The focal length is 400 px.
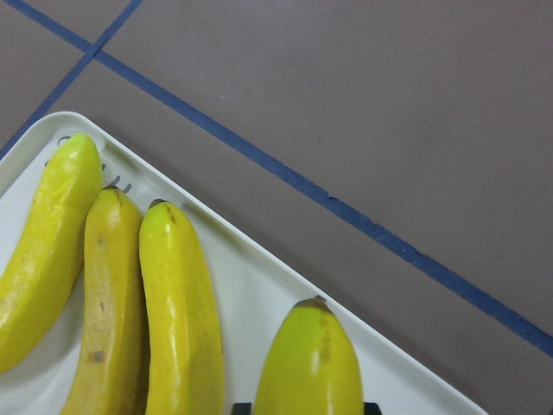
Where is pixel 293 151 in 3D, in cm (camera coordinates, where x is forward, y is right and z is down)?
(27.7, 1.1, -4.0)

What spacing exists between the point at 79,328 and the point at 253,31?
25.0 centimetres

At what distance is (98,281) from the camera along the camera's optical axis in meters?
0.233

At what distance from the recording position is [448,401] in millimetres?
211

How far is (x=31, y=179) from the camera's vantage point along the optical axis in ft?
1.006

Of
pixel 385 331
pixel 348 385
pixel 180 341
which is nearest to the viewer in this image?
pixel 348 385

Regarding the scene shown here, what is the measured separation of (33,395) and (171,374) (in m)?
0.120

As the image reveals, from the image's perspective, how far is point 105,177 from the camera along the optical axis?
295 mm

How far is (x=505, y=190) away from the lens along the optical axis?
0.245 meters

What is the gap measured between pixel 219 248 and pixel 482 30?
23.6 centimetres

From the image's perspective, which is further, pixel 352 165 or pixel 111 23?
pixel 111 23

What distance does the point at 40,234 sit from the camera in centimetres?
25.4

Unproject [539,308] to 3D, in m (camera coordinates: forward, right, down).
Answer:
(0.223, 0.146, 0.055)

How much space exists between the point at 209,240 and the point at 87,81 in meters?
0.178

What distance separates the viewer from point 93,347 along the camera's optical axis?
22.1cm

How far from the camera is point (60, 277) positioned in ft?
0.840

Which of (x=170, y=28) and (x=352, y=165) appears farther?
(x=170, y=28)

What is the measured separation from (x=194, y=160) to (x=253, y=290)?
10.4cm

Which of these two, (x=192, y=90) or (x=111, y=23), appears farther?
(x=111, y=23)

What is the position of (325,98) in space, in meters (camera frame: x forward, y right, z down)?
(0.285, 0.034, -0.079)

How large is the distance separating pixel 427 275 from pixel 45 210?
0.242m

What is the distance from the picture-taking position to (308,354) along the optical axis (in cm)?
14.1

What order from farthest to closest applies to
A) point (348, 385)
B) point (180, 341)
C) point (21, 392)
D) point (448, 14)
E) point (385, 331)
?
point (448, 14), point (21, 392), point (385, 331), point (180, 341), point (348, 385)
